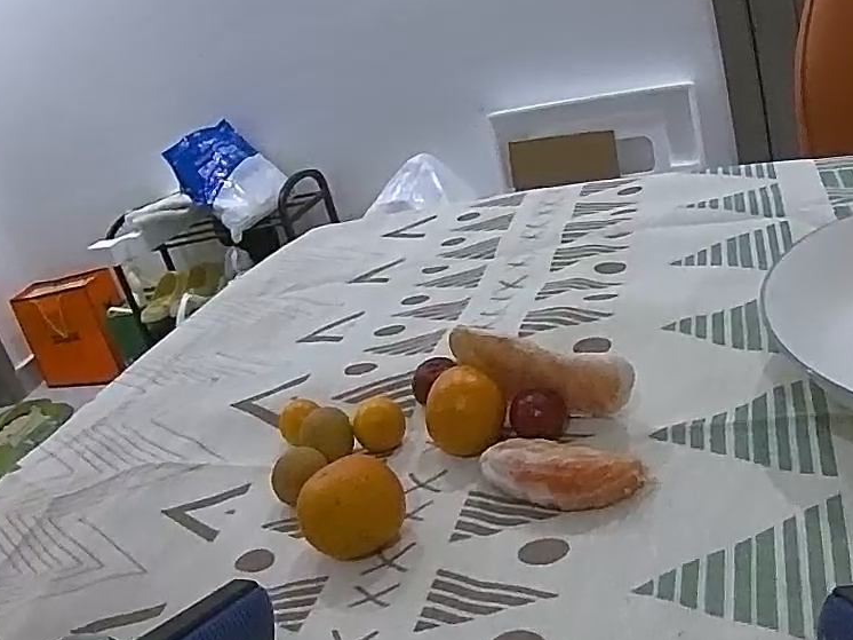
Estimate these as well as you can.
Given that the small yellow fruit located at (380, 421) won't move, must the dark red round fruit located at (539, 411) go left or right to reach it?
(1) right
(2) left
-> 2
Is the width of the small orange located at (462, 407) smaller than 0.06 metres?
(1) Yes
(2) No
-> 1
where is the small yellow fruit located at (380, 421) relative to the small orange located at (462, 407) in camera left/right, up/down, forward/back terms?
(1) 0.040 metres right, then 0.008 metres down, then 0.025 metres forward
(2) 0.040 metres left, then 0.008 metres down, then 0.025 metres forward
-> 2
